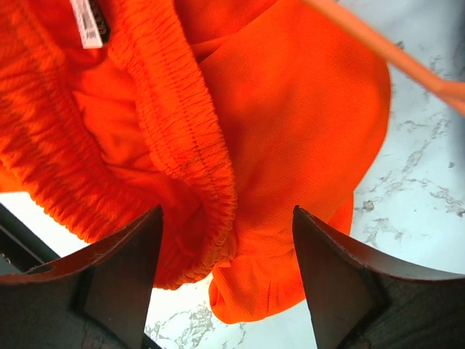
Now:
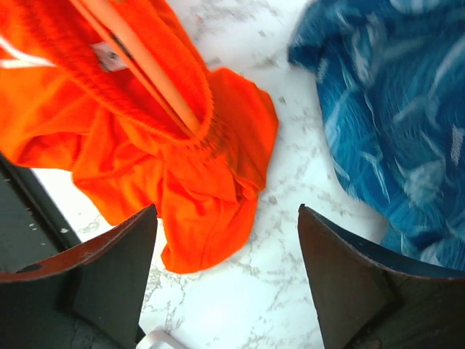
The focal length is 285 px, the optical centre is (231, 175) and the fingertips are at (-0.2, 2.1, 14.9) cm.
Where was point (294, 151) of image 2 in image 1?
[408, 133]
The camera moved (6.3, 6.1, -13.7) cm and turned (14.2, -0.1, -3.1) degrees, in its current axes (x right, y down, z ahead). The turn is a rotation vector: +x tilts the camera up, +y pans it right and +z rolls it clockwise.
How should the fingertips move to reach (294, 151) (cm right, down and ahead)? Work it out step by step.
Match in image 1: (408, 133)
Lens distortion: small
With the camera's turn undone = (408, 133) rotated by (-14.2, 0.1, 3.1) degrees = (409, 214)
Shift in x = 409 - 294 = 115 px
Pixels from centre = 409 - 231 = 178 px
Depth = (focal length × move right - pixels from centre × move ahead) / shift = (285 × 6.3 - 178 × (-13.7)) / 115 = (1795.5 - (-2438.6)) / 115 = 4234.1 / 115 = 36.8 cm
Right of the camera = (x - centre x) × depth / focal length = (294 - 231) × 36.8 / 285 = 8.1 cm
Down from the camera = (y - centre y) × depth / focal length = (151 - 175) × 36.8 / 285 = -3.1 cm
From the fingertips = (right, down, depth) - fingertips = (8.1, -3.1, 36.8) - (-0.2, 2.1, 14.9) = (8.3, -5.2, 21.9) cm
Between the fingers? no
